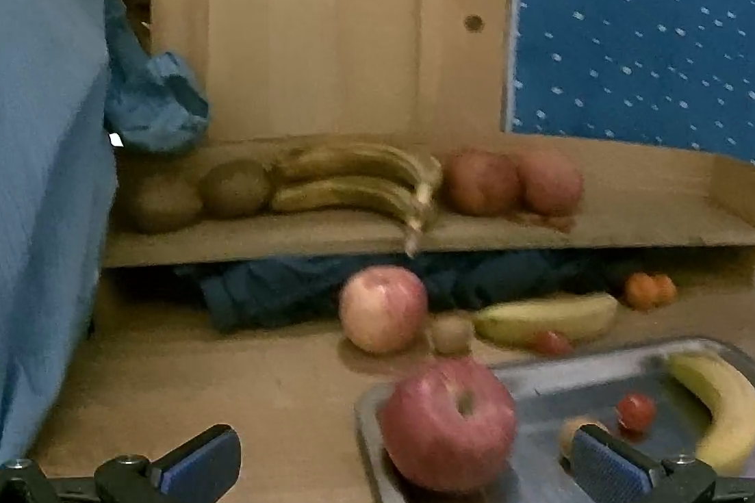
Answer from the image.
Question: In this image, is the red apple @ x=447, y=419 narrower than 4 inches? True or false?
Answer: True

